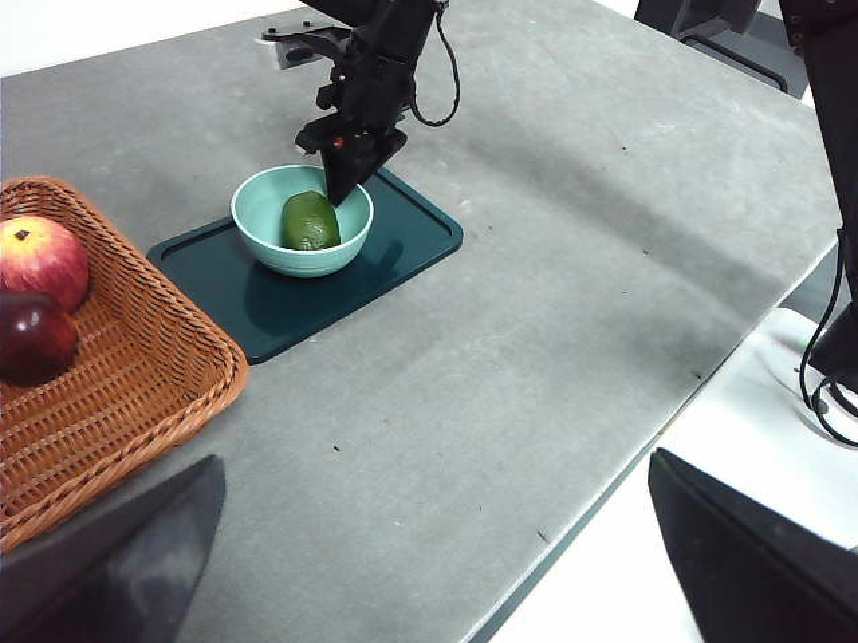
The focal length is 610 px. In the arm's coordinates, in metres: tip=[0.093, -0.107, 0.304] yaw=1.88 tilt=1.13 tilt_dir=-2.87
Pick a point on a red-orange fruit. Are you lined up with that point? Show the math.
Red-orange fruit: pixel (40, 263)
Going straight down, the gripper lands: below the picture
Gap right in the picture ≈ -0.269 m
Gap up in the picture ≈ 0.272 m
Picture right, in the arm's axes = (cos(yaw), sin(yaw)) = (cos(1.88), sin(1.88)) = (-0.304, 0.953)
Picture up, in the arm's axes = (-sin(yaw), cos(yaw)) = (-0.953, -0.304)
Move = gap right × picture right + gap up × picture up = -0.269 × (-0.304, 0.953) + 0.272 × (-0.953, -0.304) = (-0.177, -0.339) m
New position = tip + move = (0.093, -0.107) + (-0.177, -0.339) = (-0.084, -0.446) m
Distance to move = √((-0.177)² + (-0.339)²) = 0.382 m
Lined up (within 0.02 m)? 0.382 ≥ 0.02, so no
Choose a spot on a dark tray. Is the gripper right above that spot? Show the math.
Dark tray: pixel (294, 302)
Going straight down, the gripper lands: below the picture
Gap right in the picture ≈ -0.104 m
Gap up in the picture ≈ 0.321 m
Picture right, in the arm's axes = (cos(yaw), sin(yaw)) = (cos(1.88), sin(1.88)) = (-0.304, 0.953)
Picture up, in the arm's axes = (-sin(yaw), cos(yaw)) = (-0.953, -0.304)
Move = gap right × picture right + gap up × picture up = -0.104 × (-0.304, 0.953) + 0.321 × (-0.953, -0.304) = (-0.274, -0.197) m
New position = tip + move = (0.093, -0.107) + (-0.274, -0.197) = (-0.181, -0.304) m
Distance to move = √((-0.274)² + (-0.197)²) = 0.337 m
Lined up (within 0.02 m)? 0.337 ≥ 0.02, so no
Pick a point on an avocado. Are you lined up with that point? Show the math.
Avocado: pixel (311, 221)
Going straight down, the gripper lands: below the picture
Gap right in the picture ≈ -0.093 m
Gap up in the picture ≈ 0.372 m
Picture right, in the arm's axes = (cos(yaw), sin(yaw)) = (cos(1.88), sin(1.88)) = (-0.304, 0.953)
Picture up, in the arm's axes = (-sin(yaw), cos(yaw)) = (-0.953, -0.304)
Move = gap right × picture right + gap up × picture up = -0.093 × (-0.304, 0.953) + 0.372 × (-0.953, -0.304) = (-0.326, -0.202) m
New position = tip + move = (0.093, -0.107) + (-0.326, -0.202) = (-0.233, -0.309) m
Distance to move = √((-0.326)² + (-0.202)²) = 0.384 m
Lined up (within 0.02 m)? 0.384 ≥ 0.02, so no
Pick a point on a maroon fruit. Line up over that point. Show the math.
Maroon fruit: pixel (35, 335)
Going straight down, the gripper lands: below the picture
Gap right in the picture ≈ -0.253 m
Gap up in the picture ≈ 0.215 m
Picture right, in the arm's axes = (cos(yaw), sin(yaw)) = (cos(1.88), sin(1.88)) = (-0.304, 0.953)
Picture up, in the arm's axes = (-sin(yaw), cos(yaw)) = (-0.953, -0.304)
Move = gap right × picture right + gap up × picture up = -0.253 × (-0.304, 0.953) + 0.215 × (-0.953, -0.304) = (-0.128, -0.306) m
New position = tip + move = (0.093, -0.107) + (-0.128, -0.306) = (-0.035, -0.413) m
Distance to move = √((-0.128)² + (-0.306)²) = 0.332 m
Lined up before moving (within 0.02 m)? 0.332 ≥ 0.02, so no
